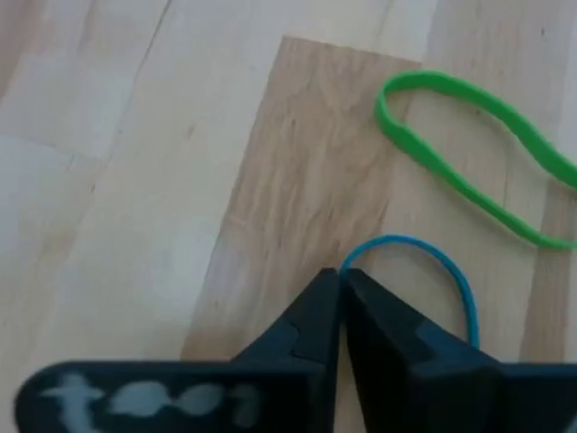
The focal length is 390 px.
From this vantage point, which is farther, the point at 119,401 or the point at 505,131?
the point at 505,131

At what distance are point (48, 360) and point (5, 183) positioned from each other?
5.5 centimetres

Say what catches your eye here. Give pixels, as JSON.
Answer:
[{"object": "blue band", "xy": [439, 257]}]

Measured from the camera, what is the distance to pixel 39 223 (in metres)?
0.120

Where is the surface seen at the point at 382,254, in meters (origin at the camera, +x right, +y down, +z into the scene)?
(0.026, 0.010, 0.105)

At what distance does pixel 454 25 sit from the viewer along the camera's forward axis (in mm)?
114

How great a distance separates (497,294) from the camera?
0.100 metres

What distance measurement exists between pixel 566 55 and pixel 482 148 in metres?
0.038

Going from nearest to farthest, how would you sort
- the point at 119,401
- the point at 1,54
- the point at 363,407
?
the point at 119,401, the point at 363,407, the point at 1,54

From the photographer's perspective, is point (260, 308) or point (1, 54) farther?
point (1, 54)

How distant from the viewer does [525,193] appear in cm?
10.3

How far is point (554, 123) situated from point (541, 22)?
0.032 meters

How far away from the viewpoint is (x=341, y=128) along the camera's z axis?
0.371ft

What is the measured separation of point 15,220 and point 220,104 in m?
0.071

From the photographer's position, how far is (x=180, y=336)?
0.355ft

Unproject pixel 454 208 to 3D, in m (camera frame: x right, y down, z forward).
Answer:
(0.046, -0.002, 0.105)

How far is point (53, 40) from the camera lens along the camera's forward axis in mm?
130

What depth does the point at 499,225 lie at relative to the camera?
0.337 feet
